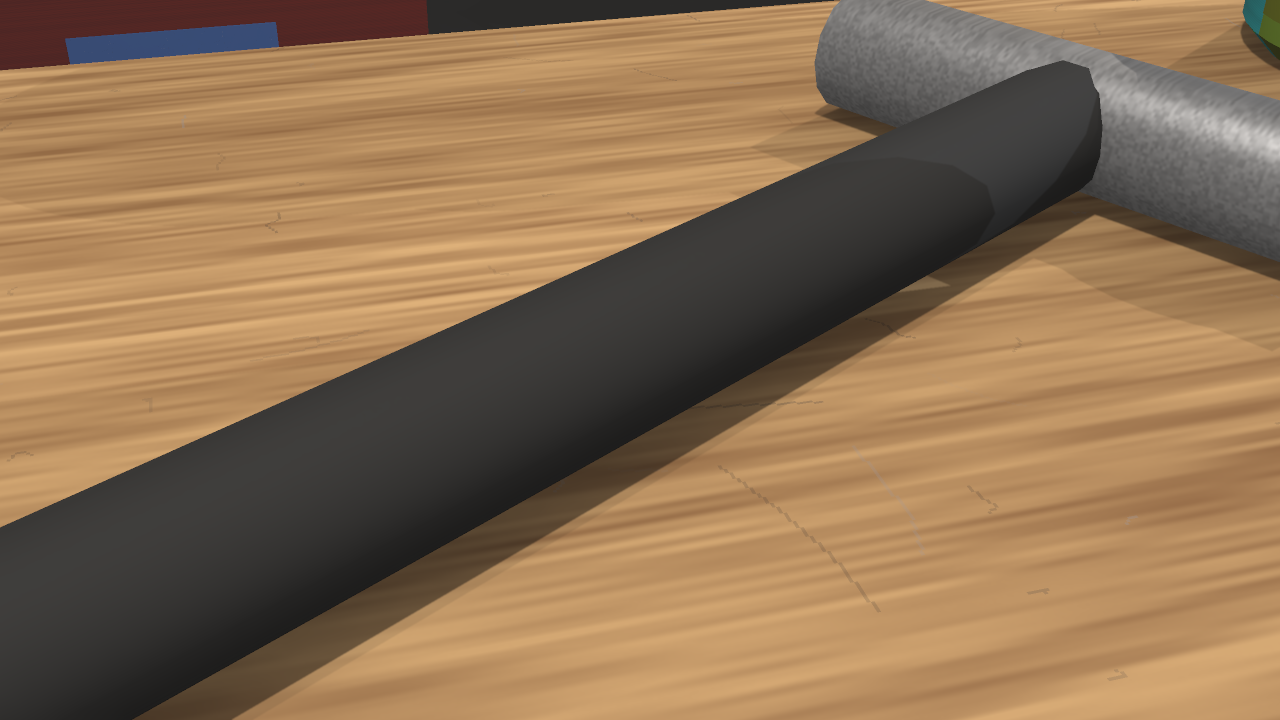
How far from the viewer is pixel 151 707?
159 millimetres

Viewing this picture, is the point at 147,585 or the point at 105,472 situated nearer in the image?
the point at 147,585

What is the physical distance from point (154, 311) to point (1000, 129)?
14.6cm

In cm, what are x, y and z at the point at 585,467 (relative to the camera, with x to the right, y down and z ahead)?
(-0.8, 1.5, 20.5)

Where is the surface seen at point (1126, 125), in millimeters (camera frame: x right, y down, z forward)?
(88, -42, 262)

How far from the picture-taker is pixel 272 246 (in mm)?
261

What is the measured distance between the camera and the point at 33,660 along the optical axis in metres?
0.143

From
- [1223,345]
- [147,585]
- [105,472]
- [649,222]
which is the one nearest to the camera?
[147,585]

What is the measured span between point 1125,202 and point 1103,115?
0.68 inches

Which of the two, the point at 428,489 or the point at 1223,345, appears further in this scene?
the point at 1223,345

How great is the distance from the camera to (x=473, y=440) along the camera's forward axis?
0.578 feet

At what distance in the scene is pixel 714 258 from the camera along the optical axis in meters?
0.207

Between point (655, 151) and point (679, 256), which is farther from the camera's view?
point (655, 151)

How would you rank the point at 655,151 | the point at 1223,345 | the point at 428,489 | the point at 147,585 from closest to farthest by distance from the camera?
the point at 147,585, the point at 428,489, the point at 1223,345, the point at 655,151

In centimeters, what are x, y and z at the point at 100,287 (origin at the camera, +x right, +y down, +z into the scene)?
(-9.2, -1.2, 24.7)

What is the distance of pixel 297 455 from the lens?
16.5 cm

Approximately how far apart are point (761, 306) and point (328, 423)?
0.068 meters

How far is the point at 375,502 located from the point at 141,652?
0.030 meters

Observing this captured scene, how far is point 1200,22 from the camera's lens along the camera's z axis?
37.2 centimetres

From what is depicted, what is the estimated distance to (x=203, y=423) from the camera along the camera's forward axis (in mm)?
213

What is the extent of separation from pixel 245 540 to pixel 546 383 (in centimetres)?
4.4

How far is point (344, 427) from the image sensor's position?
0.169 m

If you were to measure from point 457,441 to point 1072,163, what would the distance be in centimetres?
13.9
